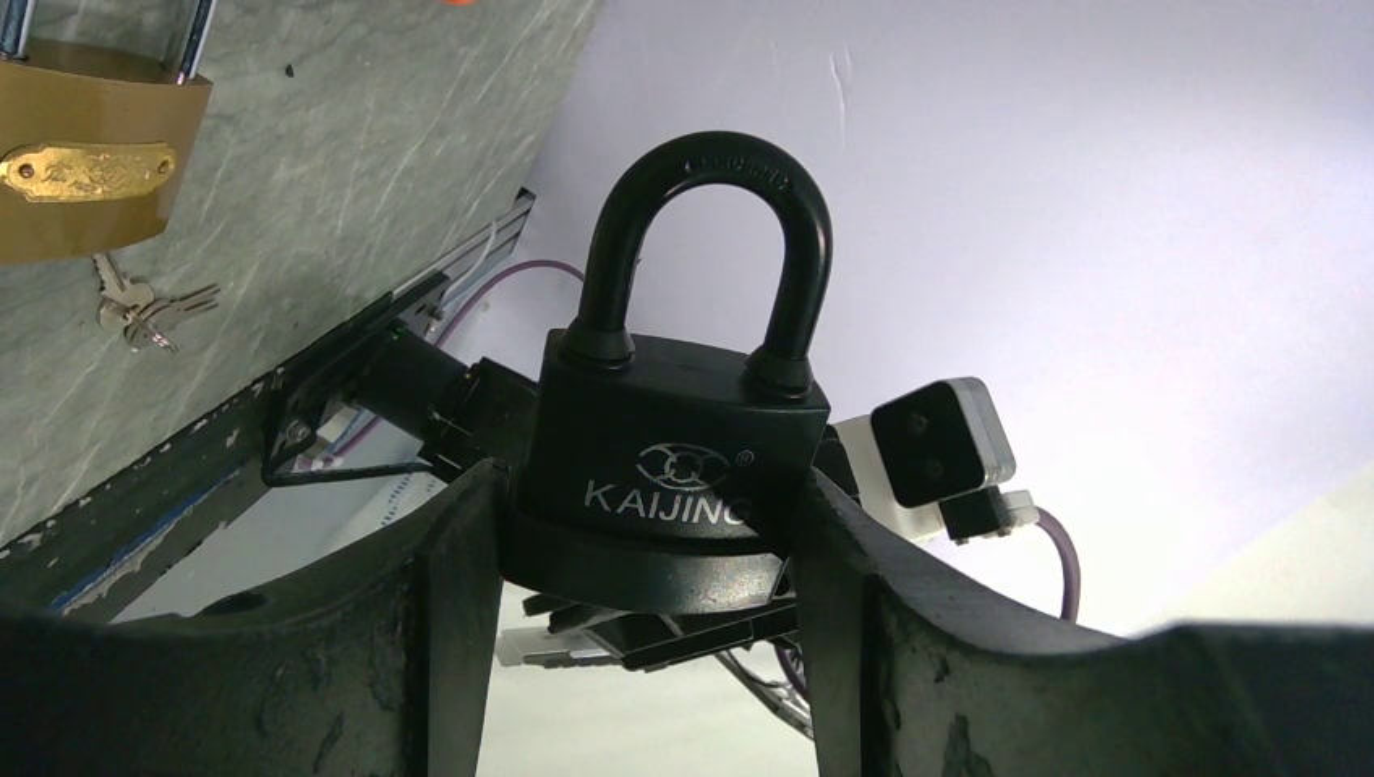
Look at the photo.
In a coordinate system for this image where y increases upward, would the black padlock at [679, 424] get a lower y value than the yellow padlock at [102, 114]? Yes.
Should I advise someone starting from the yellow padlock at [102, 114] to search to the left in the image for the black padlock at [679, 424]? No.
Is the list [the black padlock at [679, 424], the yellow padlock at [102, 114]] already sorted by image x from smallest to largest, with x growing rightward? No.
